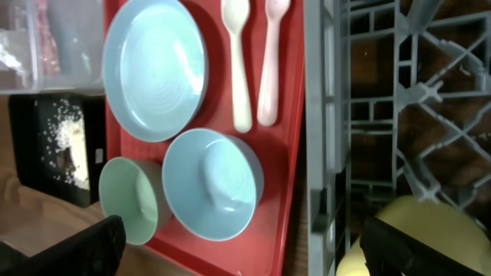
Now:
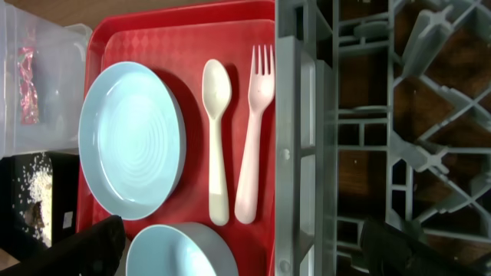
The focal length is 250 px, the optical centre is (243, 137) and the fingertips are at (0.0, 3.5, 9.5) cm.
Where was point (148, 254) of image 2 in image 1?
[182, 161]
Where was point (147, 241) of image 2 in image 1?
[183, 146]
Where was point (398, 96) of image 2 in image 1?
out of view
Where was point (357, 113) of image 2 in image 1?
[368, 2]
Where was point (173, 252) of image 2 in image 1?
[202, 160]
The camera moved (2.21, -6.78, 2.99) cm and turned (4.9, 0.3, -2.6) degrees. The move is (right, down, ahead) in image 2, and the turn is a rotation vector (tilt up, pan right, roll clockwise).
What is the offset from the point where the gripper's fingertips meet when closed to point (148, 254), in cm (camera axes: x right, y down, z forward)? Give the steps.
Same point in image 1: (182, 161)
Lens distortion: small
Corrected for the turn = (182, 161) rotated by (-4.9, -0.3, 2.6) degrees = (178, 180)
Shift in y = 180 - 254 = -74 px
Pixels from centre = 180 - 137 = 43 px
Depth = (focal length * move down - pixels from centre * move ahead) / shift = (250 * (-6.78) - 43 * 2.99) / (-74) = (-1695 - 128.57) / (-74) = -1823.57 / (-74) = 24.6 cm
Right of the camera ~ -9.4 cm
Down from the camera ~ 11.8 cm
Offset = (right, down, depth) - fingertips = (-9.4, 11.8, 24.6) - (0.0, 3.5, 9.5) = (-9.4, 8.3, 15.1) cm
Between the fingers? no
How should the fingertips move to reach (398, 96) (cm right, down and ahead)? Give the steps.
Same point in image 1: out of view, so can't triangulate
Depth ~ 16.7 cm
Right of the camera ~ 10.5 cm
Down from the camera ~ -2.7 cm
Offset = (right, down, depth) - fingertips = (10.5, -2.7, 16.7) - (0.0, 3.5, 9.5) = (10.5, -6.2, 7.2) cm
Between the fingers? no
